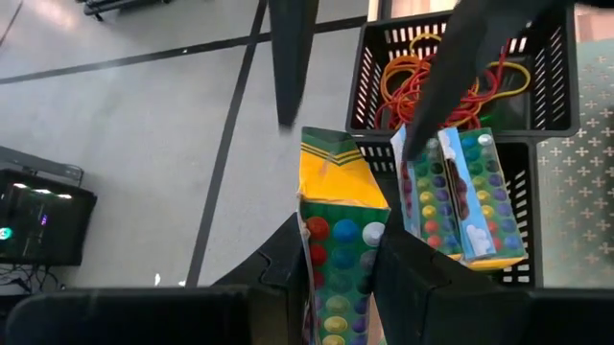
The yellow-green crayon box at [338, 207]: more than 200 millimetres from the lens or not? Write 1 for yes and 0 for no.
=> 0
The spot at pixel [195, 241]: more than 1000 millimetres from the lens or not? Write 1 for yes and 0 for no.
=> 1
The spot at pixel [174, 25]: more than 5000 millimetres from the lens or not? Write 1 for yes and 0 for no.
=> 0
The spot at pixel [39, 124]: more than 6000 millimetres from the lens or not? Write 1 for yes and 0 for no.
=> 0
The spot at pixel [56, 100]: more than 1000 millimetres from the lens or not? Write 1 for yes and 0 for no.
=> 1
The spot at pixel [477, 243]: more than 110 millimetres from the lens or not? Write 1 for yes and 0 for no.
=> 1
